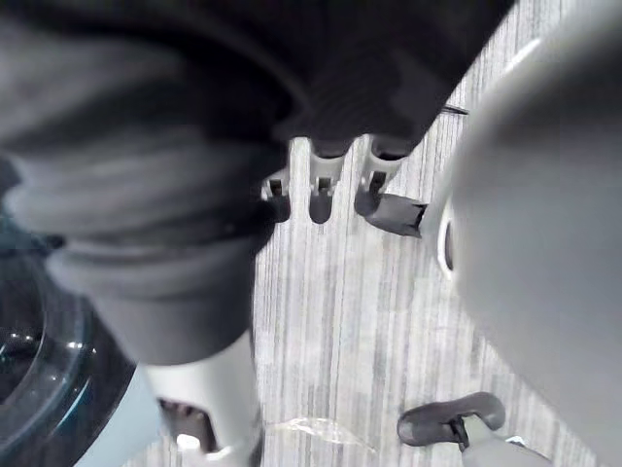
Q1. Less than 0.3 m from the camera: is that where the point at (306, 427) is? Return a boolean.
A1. false

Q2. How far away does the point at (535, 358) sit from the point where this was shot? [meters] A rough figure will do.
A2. 0.13 m

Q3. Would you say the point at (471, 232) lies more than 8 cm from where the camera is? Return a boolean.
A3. true

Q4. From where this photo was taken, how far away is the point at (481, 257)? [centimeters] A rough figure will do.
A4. 15 cm

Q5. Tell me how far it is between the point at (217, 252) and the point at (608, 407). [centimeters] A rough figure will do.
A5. 15 cm

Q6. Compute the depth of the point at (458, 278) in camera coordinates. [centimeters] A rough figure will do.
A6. 17 cm

